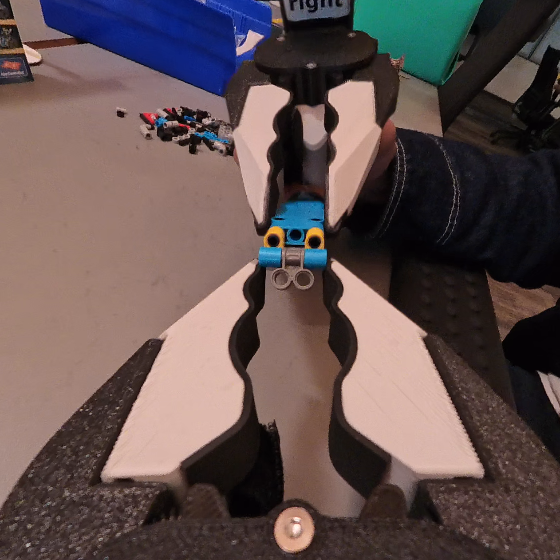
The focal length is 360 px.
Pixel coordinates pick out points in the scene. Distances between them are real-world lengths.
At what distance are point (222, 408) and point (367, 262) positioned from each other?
293 mm

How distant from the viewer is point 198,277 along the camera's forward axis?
0.883 ft

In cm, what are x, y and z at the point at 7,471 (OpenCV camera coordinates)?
(-11.5, 8.2, 15.4)

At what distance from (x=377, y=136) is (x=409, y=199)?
16.1 cm

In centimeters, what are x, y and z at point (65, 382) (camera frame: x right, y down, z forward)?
(-11.0, 5.3, 18.8)

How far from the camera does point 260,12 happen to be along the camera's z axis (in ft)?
2.108

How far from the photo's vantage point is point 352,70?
207 mm

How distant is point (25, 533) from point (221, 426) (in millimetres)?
32

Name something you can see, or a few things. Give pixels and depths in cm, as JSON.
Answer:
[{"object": "denim sleeve", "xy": [518, 195], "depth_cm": 30.9}, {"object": "blue bin", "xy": [145, 11], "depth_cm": 50.3}, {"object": "grey table", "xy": [12, 264], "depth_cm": 23.3}]

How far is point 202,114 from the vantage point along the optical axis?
467mm

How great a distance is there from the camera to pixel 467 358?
0.252 meters

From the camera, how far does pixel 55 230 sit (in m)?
0.265

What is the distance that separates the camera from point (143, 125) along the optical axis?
0.404 meters

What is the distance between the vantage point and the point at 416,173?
0.313 metres
